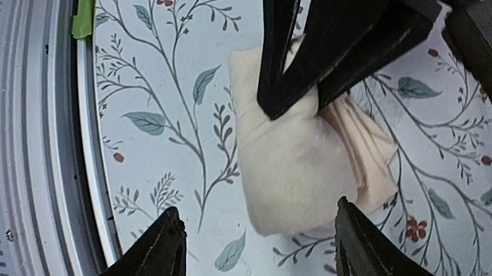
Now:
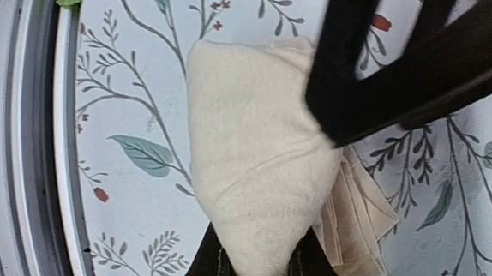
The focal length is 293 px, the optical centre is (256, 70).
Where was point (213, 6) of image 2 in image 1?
[182, 19]
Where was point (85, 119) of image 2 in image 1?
[104, 107]
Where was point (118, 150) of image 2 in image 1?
[129, 123]
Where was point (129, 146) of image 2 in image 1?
[136, 118]
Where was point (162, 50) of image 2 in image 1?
[152, 52]
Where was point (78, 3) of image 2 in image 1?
[90, 35]
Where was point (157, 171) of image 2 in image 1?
[156, 131]
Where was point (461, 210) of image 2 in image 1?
[387, 133]
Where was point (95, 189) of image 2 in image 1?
[114, 155]
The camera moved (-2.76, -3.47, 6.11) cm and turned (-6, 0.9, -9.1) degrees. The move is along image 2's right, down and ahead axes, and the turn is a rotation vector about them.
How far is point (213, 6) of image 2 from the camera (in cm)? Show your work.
Same point in image 1: (182, 19)
Lens distortion: small
Corrected for the turn = (182, 19) rotated by (6, -0.9, 9.1) degrees = (187, -25)
Shift in y = -25 − 6 = -31 px
Pixels from centre = -25 − 70 = -95 px
Depth = (focal length × move down − pixels from centre × move ahead) ÷ shift = (293 × (-3.47) − (-95) × 6.11) ÷ (-31) = (-1016.71 − (-580.45)) ÷ (-31) = -436.26 ÷ (-31) = 14.1 cm
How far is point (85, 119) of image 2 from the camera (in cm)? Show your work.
Same point in image 1: (104, 107)
Lens distortion: too large to triangulate
Depth ≈ 12.6 cm
